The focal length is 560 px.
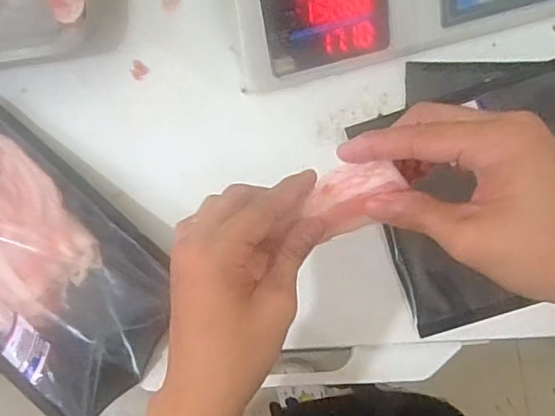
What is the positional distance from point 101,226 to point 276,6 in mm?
254

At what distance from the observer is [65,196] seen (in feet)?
1.68

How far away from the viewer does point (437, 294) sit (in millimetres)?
513

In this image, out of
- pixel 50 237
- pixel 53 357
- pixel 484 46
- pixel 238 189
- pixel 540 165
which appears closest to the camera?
pixel 540 165

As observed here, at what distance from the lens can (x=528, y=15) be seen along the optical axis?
0.56 meters

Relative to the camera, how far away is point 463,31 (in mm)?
560

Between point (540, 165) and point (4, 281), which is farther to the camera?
point (4, 281)

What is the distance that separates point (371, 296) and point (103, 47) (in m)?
0.36

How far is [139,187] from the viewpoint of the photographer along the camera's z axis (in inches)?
21.08

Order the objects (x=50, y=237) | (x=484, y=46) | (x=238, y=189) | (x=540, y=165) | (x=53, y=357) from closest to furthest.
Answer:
(x=540, y=165), (x=238, y=189), (x=53, y=357), (x=50, y=237), (x=484, y=46)

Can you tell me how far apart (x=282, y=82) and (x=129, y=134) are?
0.512ft

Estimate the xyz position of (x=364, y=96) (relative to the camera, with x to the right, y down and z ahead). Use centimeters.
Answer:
(7.8, -10.4, 55.6)

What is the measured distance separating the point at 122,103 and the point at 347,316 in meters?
0.30

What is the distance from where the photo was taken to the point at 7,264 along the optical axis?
493 millimetres

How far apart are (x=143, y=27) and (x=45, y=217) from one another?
22.0 centimetres

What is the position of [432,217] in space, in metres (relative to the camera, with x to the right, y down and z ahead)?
(0.082, 0.006, 0.318)

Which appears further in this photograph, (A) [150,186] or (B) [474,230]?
(A) [150,186]

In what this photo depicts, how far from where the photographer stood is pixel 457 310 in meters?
0.51

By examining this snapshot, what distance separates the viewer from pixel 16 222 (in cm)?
50.2

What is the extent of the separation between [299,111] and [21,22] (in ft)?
1.02

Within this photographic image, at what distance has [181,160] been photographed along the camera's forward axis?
545 millimetres

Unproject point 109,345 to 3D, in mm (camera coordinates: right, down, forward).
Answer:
(-162, 132, 510)

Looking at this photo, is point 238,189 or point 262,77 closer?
point 238,189
